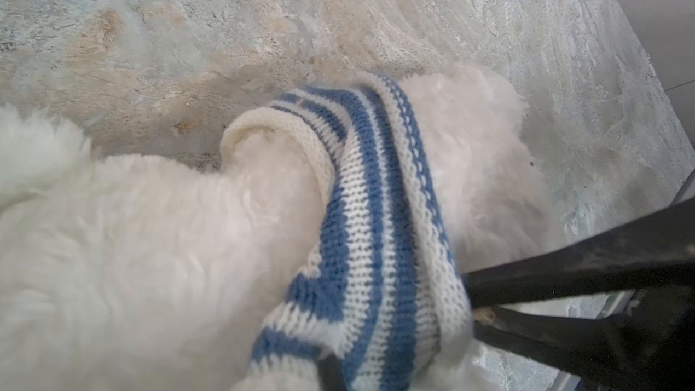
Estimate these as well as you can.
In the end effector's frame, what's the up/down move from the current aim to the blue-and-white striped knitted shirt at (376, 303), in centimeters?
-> 1.4 cm up
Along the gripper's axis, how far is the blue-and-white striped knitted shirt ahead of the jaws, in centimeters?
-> 0.8 cm
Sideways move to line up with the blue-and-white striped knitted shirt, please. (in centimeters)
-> 1.8 cm right
